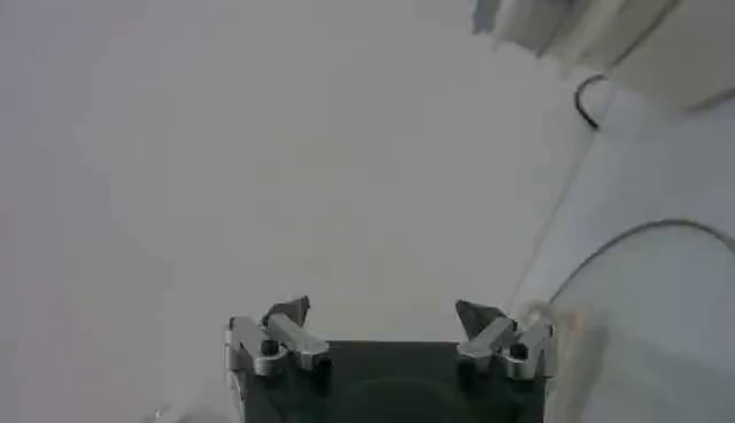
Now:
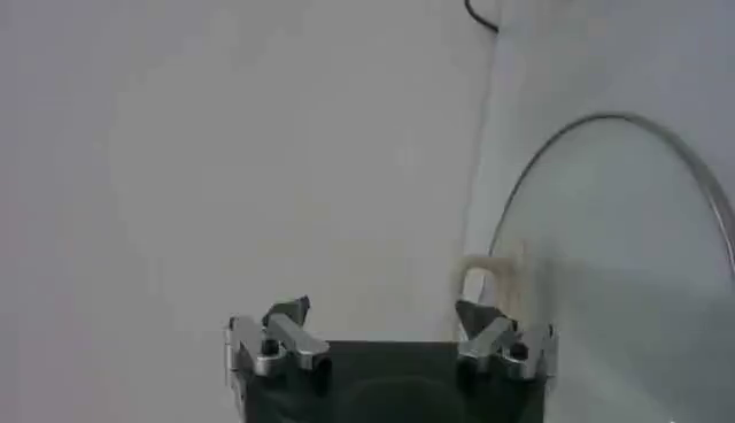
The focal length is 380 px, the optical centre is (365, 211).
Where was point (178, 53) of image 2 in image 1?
[323, 73]
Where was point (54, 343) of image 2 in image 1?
[145, 272]
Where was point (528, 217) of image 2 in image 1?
[591, 291]
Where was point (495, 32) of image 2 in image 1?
[595, 130]
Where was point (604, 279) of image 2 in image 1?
[656, 350]
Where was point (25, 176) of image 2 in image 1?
[176, 134]
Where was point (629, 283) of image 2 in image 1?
[680, 356]
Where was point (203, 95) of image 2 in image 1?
[331, 112]
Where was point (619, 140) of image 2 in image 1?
[696, 243]
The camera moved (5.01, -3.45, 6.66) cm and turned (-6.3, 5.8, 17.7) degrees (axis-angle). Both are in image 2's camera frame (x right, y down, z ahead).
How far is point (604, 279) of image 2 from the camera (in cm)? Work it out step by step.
In image 1: (656, 350)
Lens distortion: small
Without the rotation = (656, 350) rotated by (6.3, -5.8, -17.7) degrees = (614, 217)
Parallax in y = 217 - 279 = -62 px
Pixels from centre = 217 - 211 = 6 px
Depth = (focal length * move down - pixels from centre * move ahead) / parallax = (380 * (-3.45) - 6 * 6.66) / (-62) = (-1311 - 39.96) / (-62) = -1350.96 / (-62) = 21.8 cm
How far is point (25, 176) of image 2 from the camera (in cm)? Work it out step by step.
In image 1: (176, 134)
Lens distortion: small
Without the rotation = (176, 134) rotated by (6.3, -5.8, -17.7) degrees = (98, 157)
Parallax in x = 98 - 25 = 73 px
Pixels from centre = 98 - 365 = -267 px
Depth = (focal length * move right - pixels from centre * move ahead) / parallax = (380 * 5.01 - (-267) * 6.66) / 73 = (1903.8 - (-1778.22)) / 73 = 3682.02 / 73 = 50.4 cm
